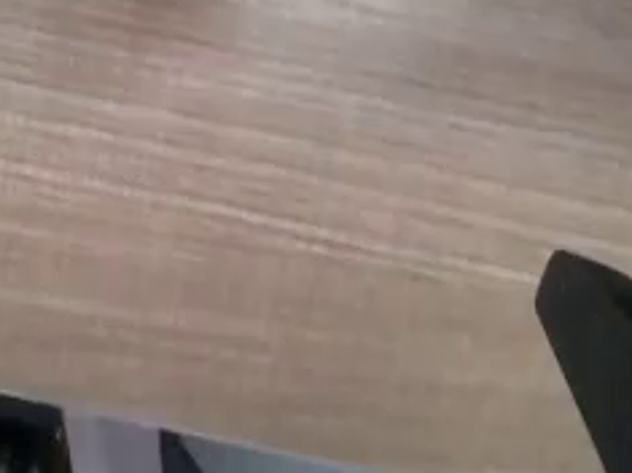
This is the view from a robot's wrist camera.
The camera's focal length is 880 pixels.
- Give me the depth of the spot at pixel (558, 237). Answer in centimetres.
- 25.5 centimetres
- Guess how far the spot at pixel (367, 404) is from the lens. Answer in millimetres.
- 255 millimetres
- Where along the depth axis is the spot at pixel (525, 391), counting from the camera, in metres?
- 0.259 metres
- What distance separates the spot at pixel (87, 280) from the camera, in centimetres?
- 24.2 centimetres
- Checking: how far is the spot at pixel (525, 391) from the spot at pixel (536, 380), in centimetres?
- 0.4 centimetres
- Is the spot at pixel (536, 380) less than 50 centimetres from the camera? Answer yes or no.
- Yes
